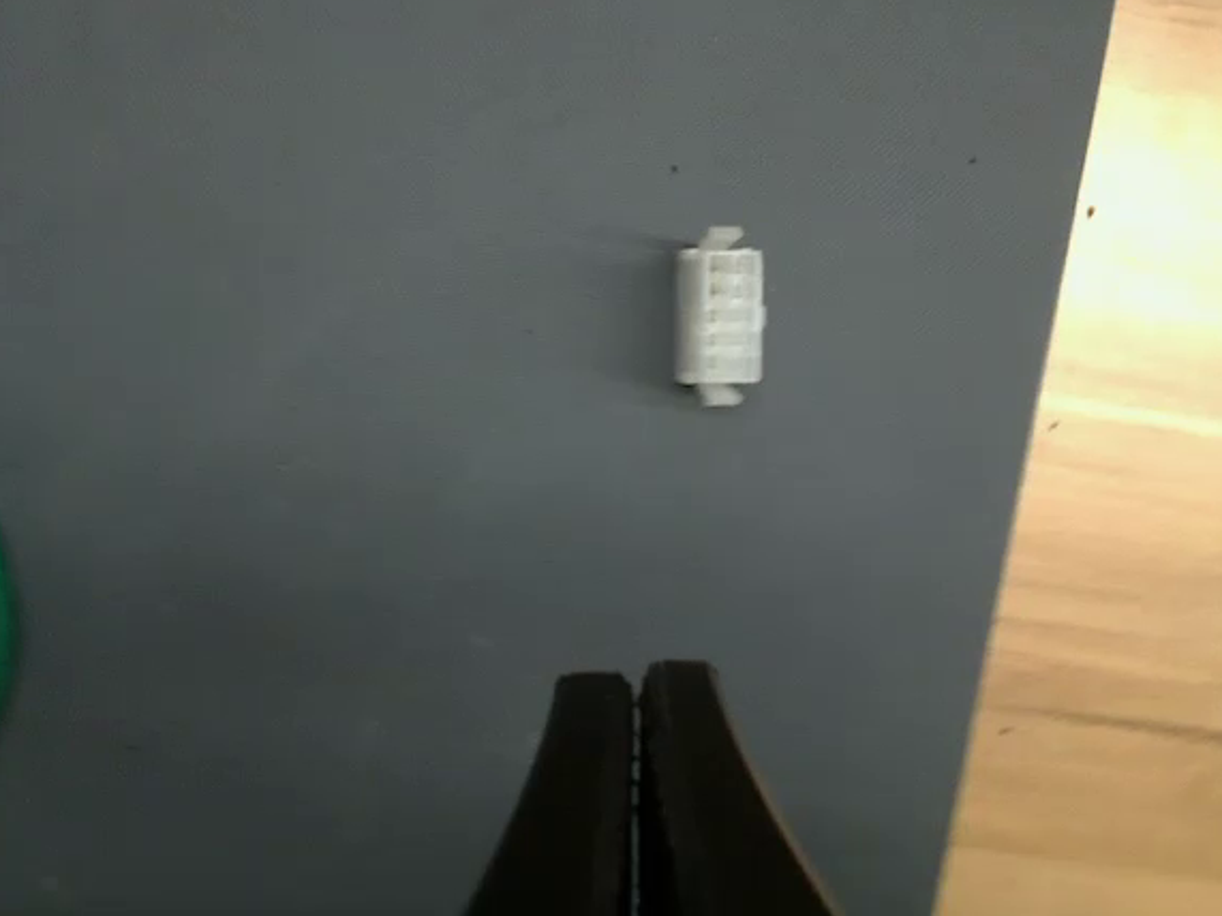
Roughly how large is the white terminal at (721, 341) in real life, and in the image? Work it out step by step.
True size ≈ 3.2 cm
Opposite edges: (721, 227), (721, 405)
Apparent size = 405 - 227 = 178 px
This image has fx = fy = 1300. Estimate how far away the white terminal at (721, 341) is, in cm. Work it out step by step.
Depth = focal length · true size / apparent size = 1300 · 3.2 / 178 = 23.4 cm
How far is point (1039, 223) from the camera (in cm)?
24.2
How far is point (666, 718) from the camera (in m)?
0.10
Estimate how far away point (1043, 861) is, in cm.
25.2
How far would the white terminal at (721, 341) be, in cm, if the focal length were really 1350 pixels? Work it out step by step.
Depth = focal length · true size / apparent size = 1350 · 3.2 / 178 = 24.3 cm
